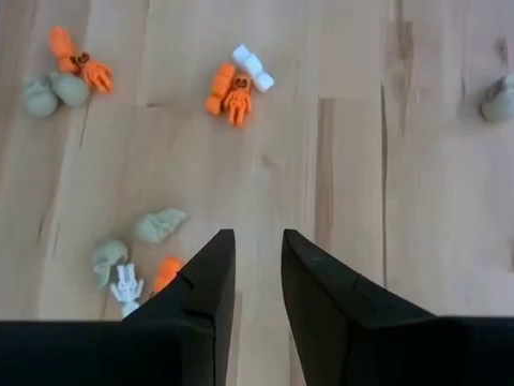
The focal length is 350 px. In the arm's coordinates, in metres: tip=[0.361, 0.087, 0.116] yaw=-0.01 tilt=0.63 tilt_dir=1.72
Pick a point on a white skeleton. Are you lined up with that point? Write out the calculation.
White skeleton: at (124, 288)
Going straight down, the gripper lands at: (268, 266)
Offset right in the picture ≈ -0.088 m
Offset up in the picture ≈ -0.015 m
Picture right, in the arm's axes = (cos(yaw), sin(yaw)) = (cos(-0.01), sin(-0.01)) = (1.000, -0.010)
Picture up, in the arm's axes = (-sin(yaw), cos(yaw)) = (0.010, 1.000)
Move = offset right · picture right + offset up · picture up = -0.088 · (1.000, -0.010) + (-0.015) · (0.010, 1.000) = (-0.088, -0.014) m
Goal = tip + move = (0.361, 0.087) + (-0.088, -0.014) = (0.273, 0.073) m
Distance to move = √((-0.088)² + (-0.014)²) = 0.089 m
Lined up (within 0.02 m)? 0.089 ≥ 0.02, so no
